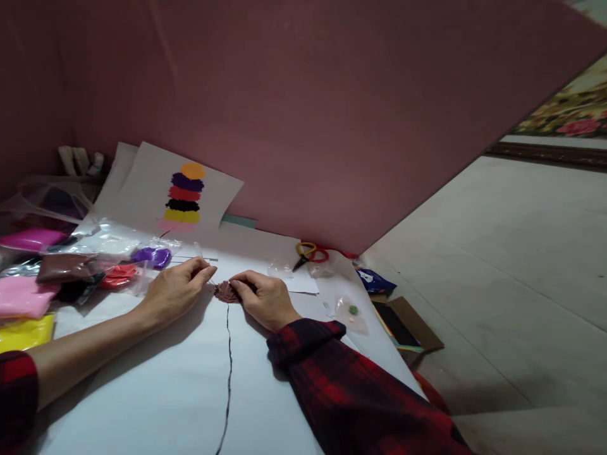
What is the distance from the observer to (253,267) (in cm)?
37.8

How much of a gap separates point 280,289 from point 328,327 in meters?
0.084

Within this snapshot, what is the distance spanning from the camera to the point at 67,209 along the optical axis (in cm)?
26.2

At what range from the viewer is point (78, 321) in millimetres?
177

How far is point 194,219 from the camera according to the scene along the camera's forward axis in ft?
1.366

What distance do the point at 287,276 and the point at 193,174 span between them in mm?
349

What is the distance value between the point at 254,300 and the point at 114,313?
177mm

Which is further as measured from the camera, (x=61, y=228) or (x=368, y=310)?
(x=368, y=310)

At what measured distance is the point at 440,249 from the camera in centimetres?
149.8

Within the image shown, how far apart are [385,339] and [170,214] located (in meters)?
0.511

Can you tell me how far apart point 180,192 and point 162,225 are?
0.345 feet

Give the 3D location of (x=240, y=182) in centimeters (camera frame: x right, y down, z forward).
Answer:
(-14.5, -13.6, 43.4)

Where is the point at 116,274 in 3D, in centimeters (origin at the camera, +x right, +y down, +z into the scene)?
(-26.0, 8.7, 22.9)

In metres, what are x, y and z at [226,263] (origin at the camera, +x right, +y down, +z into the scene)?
(-0.148, 0.092, 0.360)

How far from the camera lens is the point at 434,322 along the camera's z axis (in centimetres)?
136.3

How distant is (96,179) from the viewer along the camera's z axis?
313 millimetres

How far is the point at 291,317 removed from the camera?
278 mm

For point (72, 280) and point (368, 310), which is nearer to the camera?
point (72, 280)

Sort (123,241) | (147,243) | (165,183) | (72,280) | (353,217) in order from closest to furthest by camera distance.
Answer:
(72,280) → (123,241) → (147,243) → (165,183) → (353,217)

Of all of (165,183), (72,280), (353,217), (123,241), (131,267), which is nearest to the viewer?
(72,280)

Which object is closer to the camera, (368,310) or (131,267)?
(131,267)

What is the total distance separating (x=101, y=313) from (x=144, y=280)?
6.4cm

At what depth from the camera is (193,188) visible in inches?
16.02
